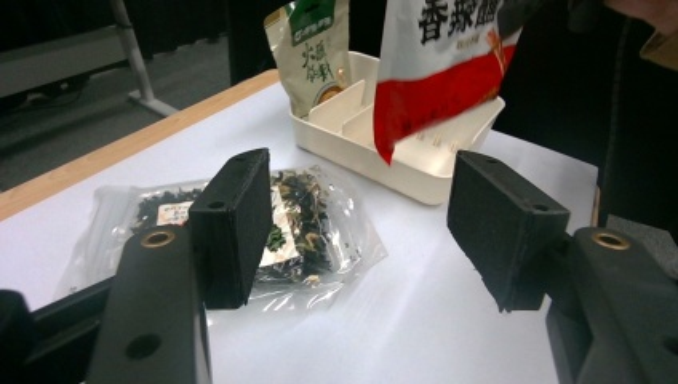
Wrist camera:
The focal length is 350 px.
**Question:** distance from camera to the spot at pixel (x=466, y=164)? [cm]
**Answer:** 9.9 cm

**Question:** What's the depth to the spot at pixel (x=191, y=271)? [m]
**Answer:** 0.065 m

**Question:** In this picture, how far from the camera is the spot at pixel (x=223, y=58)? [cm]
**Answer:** 231.1 cm

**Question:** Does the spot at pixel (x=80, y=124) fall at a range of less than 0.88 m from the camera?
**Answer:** no

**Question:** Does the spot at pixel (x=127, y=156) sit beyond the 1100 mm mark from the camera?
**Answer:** no

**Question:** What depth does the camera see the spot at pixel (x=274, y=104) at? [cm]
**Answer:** 55.8 cm

